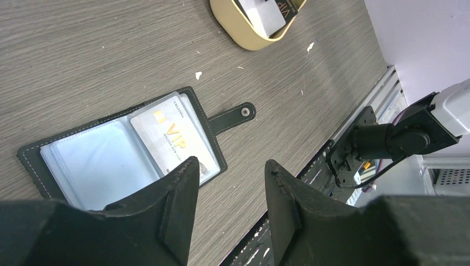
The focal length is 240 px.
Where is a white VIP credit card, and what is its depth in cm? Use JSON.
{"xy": [163, 127], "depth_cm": 23.2}
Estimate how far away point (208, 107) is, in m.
0.275
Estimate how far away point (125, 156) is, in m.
0.209
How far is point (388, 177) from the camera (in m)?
0.535
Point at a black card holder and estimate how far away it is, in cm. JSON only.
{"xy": [237, 116], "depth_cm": 27.6}
